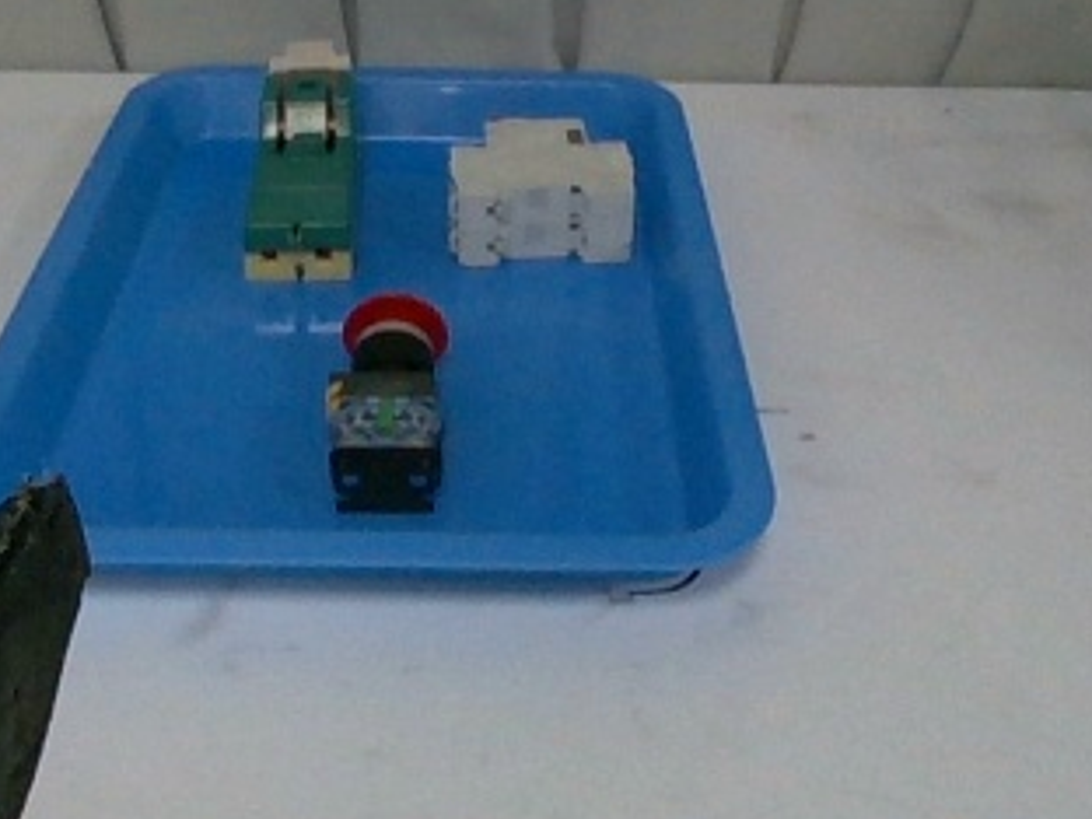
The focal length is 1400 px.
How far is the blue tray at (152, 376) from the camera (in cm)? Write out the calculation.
Physical size ≈ 26.4 cm
Edges: (16, 313), (734, 332)
Size in pixels = √((734 - 16)² + (332 - 313)²) = 718 px
Depth = focal length × physical size / size in pixels = 1400 × 26.4 / 718 = 51.5 cm
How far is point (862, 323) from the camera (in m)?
0.58
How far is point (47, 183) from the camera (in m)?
0.67
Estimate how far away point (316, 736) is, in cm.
40.1
